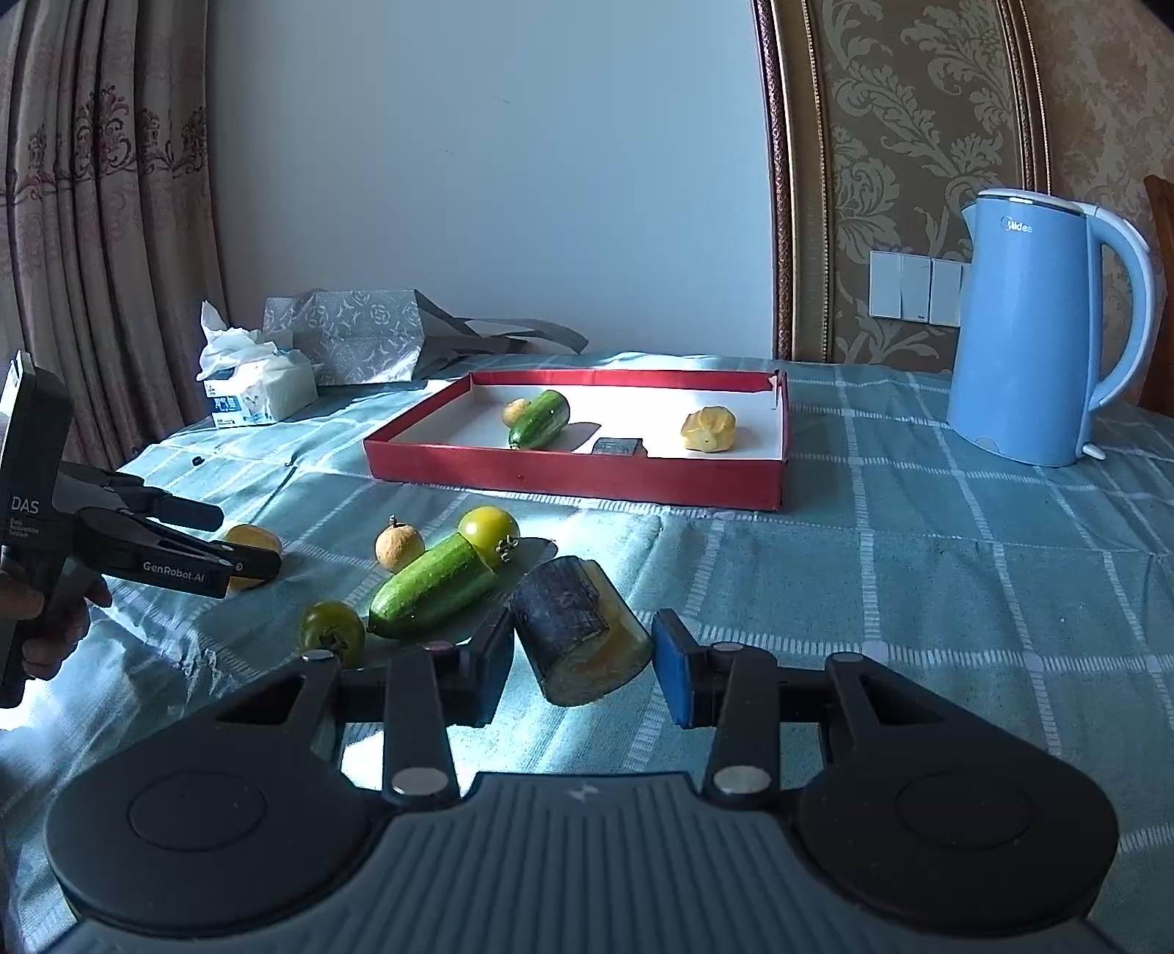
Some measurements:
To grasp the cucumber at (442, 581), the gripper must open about 31 mm.
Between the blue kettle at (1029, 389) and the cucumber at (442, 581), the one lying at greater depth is the blue kettle.
